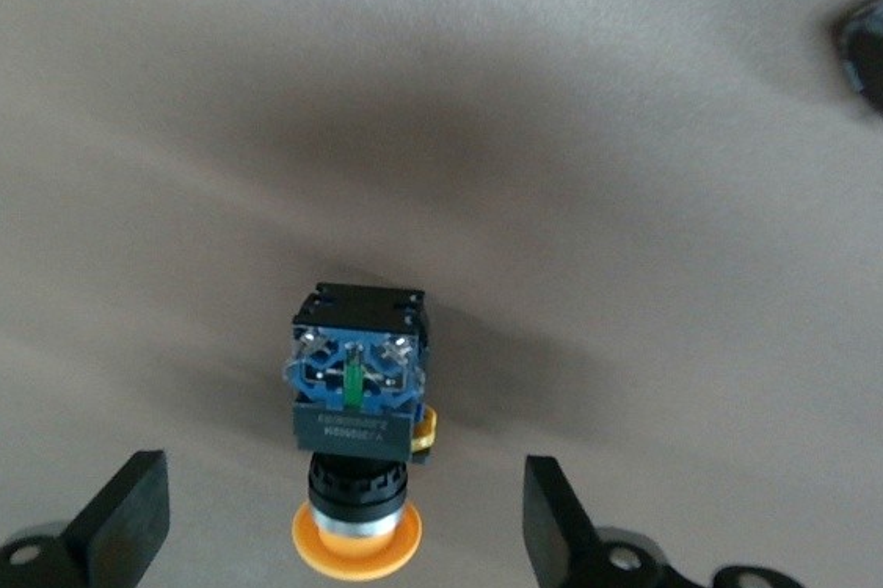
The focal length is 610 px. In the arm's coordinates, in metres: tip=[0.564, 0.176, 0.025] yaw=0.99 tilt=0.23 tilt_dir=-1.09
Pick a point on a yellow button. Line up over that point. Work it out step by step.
Yellow button: at (356, 419)
Going straight down, the gripper lands at: (354, 458)
Gap right in the picture: about 0.002 m
Gap up in the picture: about 0.015 m
Picture right, in the arm's axes = (cos(yaw), sin(yaw)) = (cos(0.99), sin(0.99)) = (0.549, 0.836)
Picture up, in the arm's axes = (-sin(yaw), cos(yaw)) = (-0.836, 0.549)
Move = gap right * picture right + gap up * picture up = 0.002 * (0.549, 0.836) + 0.015 * (-0.836, 0.549) = (-0.011, 0.010) m
Target = tip + move = (0.564, 0.176) + (-0.011, 0.010) = (0.553, 0.186) m
Length of the move = sqrt((-0.011)^2 + 0.010^2) = 0.015 m
Lined up before moving (within 0.02 m)? 0.015 < 0.02, so yes
